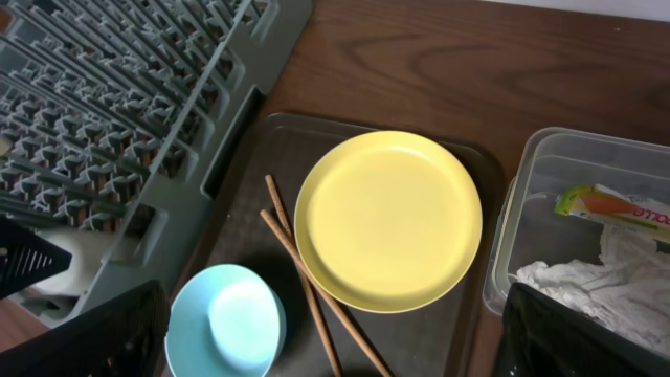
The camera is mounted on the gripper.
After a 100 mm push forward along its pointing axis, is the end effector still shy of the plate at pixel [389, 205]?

yes

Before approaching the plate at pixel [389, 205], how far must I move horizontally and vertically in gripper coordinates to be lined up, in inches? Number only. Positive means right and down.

+2.3, +3.8

